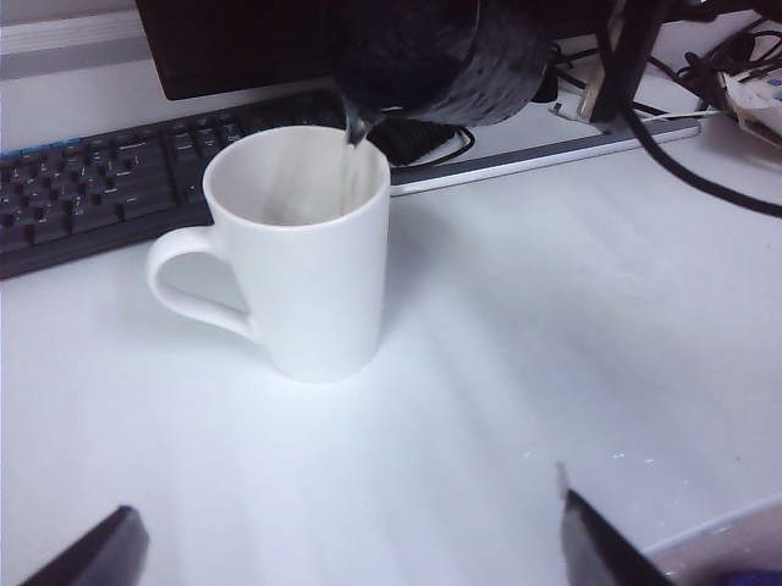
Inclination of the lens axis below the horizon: 47 deg
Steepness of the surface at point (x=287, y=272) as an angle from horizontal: 87 deg
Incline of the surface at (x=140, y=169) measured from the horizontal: 3 deg
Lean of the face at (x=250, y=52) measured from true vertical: 2 deg
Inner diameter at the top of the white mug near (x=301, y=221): 7.7 cm
